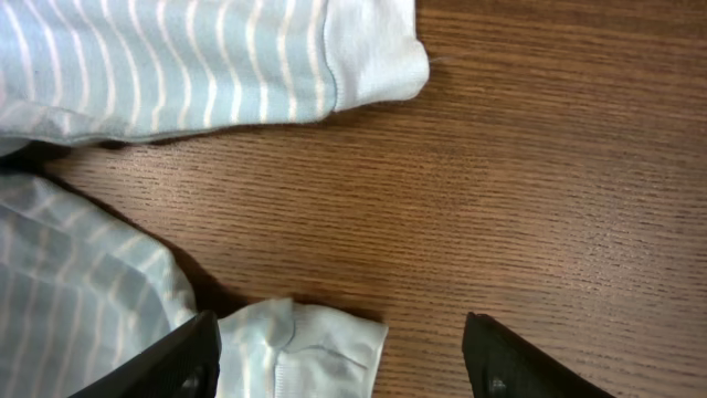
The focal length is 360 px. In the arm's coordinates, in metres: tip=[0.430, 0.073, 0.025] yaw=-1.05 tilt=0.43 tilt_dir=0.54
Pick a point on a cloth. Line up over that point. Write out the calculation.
Cloth: pixel (96, 296)
Where the gripper would land: (351, 293)
Error right in the image ≈ -0.097 m
Error up in the image ≈ -0.003 m
Image right, in the arm's axes = (cos(yaw), sin(yaw)) = (cos(-1.05), sin(-1.05)) = (0.498, -0.867)
Image up, in the arm's axes = (-sin(yaw), cos(yaw)) = (0.867, 0.498)
Move = error right × image right + error up × image up = -0.097 × (0.498, -0.867) + (-0.003) × (0.867, 0.498) = (-0.051, 0.083) m
Goal = tip + move = (0.430, 0.073) + (-0.051, 0.083) = (0.379, 0.156) m
Distance to move = √((-0.051)² + 0.083²) = 0.097 m
Lined up already (within 0.02 m)? 0.097 ≥ 0.02, so no
